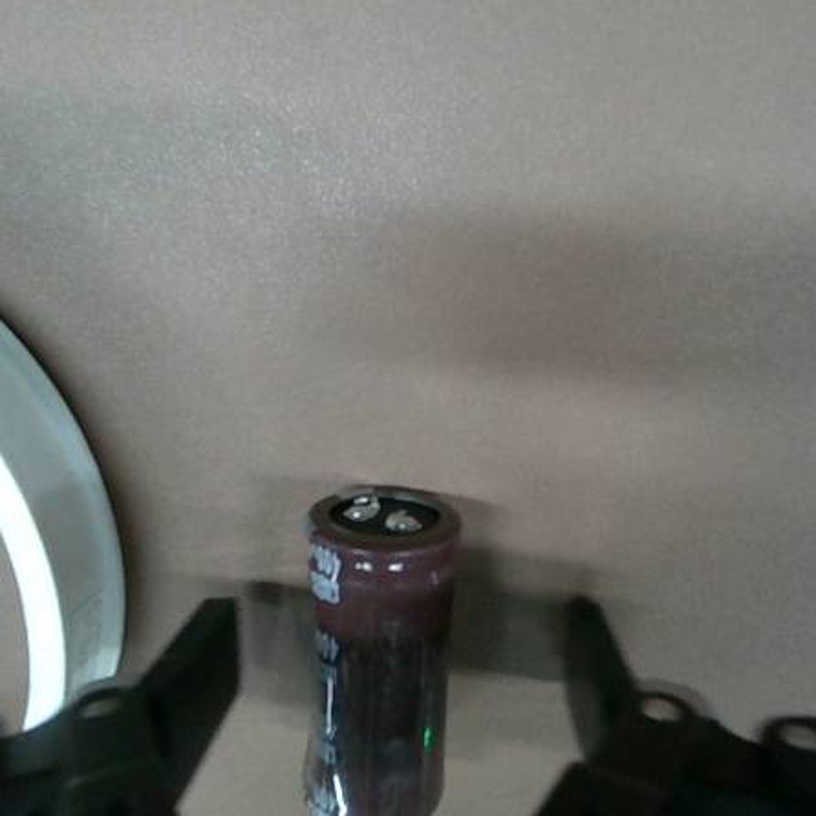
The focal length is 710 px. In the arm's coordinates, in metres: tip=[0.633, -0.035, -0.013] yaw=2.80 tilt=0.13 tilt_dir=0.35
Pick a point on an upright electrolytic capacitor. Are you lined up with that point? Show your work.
Upright electrolytic capacitor: at (381, 643)
Going straight down, the gripper lands at: (400, 652)
Offset right in the picture ≈ 0.003 m
Offset up in the picture ≈ 0.022 m
Picture right, in the arm's axes = (cos(yaw), sin(yaw)) = (cos(2.80), sin(2.80)) = (-0.942, 0.335)
Picture up, in the arm's axes = (-sin(yaw), cos(yaw)) = (-0.335, -0.942)
Move = offset right * picture right + offset up * picture up = 0.003 * (-0.942, 0.335) + 0.022 * (-0.335, -0.942) = (-0.010, -0.020) m
New position = tip + move = (0.633, -0.035) + (-0.010, -0.020) = (0.623, -0.055) m
Distance to move = sqrt((-0.010)^2 + (-0.020)^2) = 0.022 m
Lined up (within 0.02 m)? 0.022 >= 0.02, so no
